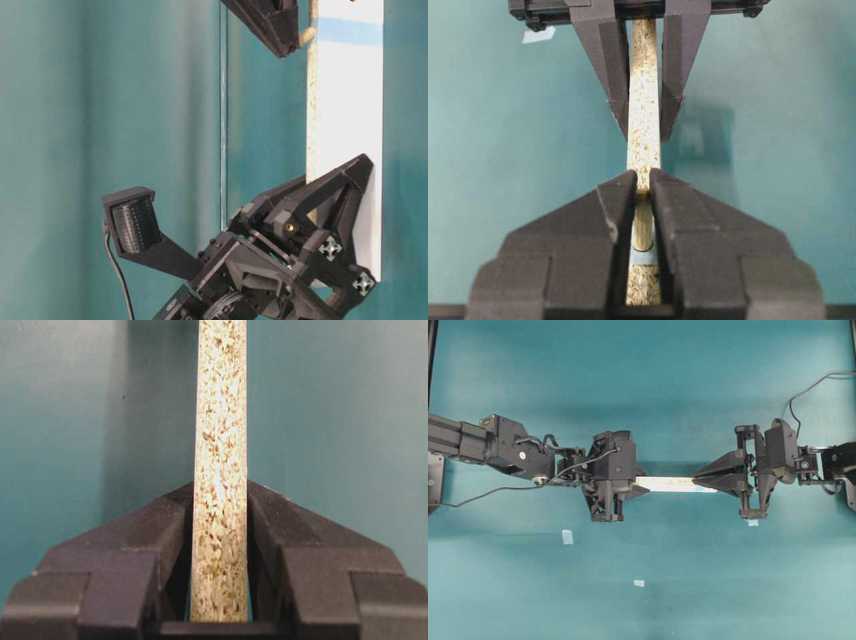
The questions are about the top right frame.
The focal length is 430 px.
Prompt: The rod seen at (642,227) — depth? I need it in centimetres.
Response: The camera is 15.7 cm from the rod seen at (642,227).

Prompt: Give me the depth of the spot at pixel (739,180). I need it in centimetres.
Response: It's roughly 25.5 cm from the lens.

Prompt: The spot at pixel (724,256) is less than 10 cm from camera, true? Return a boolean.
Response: True

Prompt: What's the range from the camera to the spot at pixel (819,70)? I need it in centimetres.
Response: About 31.8 cm from the camera.

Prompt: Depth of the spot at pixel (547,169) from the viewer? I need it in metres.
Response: 0.274 m from the camera.

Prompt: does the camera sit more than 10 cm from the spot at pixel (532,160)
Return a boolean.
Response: True

